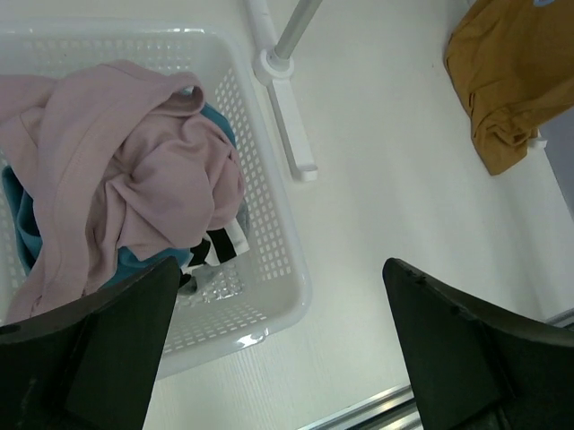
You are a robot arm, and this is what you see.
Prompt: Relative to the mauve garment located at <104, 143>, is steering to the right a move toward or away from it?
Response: away from

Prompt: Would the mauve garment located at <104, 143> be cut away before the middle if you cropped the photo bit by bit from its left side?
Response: yes

